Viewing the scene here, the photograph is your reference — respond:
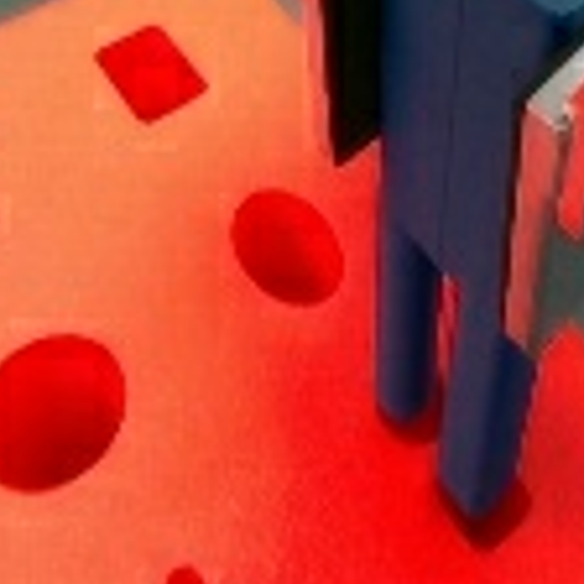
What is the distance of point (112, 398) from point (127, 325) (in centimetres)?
1.6

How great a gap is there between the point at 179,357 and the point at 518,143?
113 millimetres

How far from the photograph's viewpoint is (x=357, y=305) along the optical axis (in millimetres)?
217

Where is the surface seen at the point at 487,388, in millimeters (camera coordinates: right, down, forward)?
(38, 14, 153)

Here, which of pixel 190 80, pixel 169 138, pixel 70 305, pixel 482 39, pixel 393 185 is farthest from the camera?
pixel 190 80

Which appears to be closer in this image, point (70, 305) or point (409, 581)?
point (409, 581)

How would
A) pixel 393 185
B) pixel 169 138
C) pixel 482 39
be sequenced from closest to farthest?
pixel 482 39 → pixel 393 185 → pixel 169 138

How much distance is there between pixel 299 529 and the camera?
184 millimetres

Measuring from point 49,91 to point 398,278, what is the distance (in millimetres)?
145

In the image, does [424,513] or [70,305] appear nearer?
[424,513]

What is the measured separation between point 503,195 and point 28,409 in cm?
14.3

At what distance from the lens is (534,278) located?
11.9cm

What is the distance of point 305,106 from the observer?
0.261m

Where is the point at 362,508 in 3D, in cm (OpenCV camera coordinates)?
(1.6, 3.7, 18.5)

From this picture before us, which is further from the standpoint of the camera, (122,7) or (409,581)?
(122,7)

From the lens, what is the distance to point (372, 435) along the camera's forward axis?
19.5 cm

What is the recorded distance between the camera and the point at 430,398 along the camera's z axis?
0.638ft

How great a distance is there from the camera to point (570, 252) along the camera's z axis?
11.9cm

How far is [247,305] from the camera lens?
21.9 centimetres

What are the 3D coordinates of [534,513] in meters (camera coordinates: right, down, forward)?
(0.056, 0.039, 0.181)

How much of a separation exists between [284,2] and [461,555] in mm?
249

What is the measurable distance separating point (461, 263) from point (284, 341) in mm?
75

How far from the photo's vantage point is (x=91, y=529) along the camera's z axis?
0.187 m
